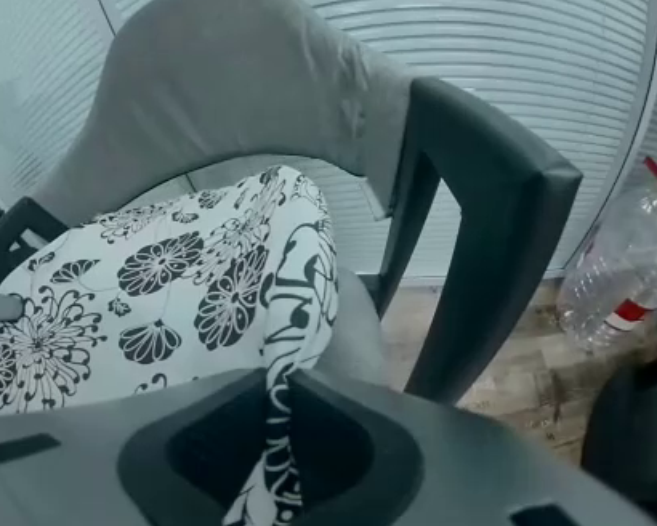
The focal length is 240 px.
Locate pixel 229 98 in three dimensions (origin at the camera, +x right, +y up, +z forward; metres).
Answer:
(-0.121, 0.214, 0.258)

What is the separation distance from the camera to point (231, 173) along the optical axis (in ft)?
1.639

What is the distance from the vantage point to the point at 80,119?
0.357m

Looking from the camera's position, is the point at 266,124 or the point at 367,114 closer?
the point at 367,114

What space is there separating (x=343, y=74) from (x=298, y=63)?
72 millimetres

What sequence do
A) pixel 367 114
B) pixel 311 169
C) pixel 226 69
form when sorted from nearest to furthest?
pixel 367 114
pixel 226 69
pixel 311 169

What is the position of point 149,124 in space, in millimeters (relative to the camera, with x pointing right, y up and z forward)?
(-253, 205, 262)

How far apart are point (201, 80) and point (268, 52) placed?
0.347 feet

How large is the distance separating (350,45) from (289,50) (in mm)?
84

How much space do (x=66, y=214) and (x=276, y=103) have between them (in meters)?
0.346

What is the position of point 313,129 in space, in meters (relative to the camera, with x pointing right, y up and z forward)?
(-0.013, 0.148, 0.247)

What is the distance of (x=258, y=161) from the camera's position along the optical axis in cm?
47.8

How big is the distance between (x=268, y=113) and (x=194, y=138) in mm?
125

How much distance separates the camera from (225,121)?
11.03 inches

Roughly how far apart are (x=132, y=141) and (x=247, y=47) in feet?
0.720

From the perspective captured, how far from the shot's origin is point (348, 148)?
22.3 cm

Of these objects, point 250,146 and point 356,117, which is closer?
point 356,117

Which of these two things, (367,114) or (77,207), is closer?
(367,114)

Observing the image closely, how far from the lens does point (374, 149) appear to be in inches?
7.21

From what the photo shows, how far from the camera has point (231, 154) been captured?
1.036ft

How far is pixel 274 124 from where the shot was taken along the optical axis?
0.269m

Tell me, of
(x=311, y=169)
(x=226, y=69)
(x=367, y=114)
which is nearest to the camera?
(x=367, y=114)

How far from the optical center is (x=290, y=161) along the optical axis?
47.4 cm
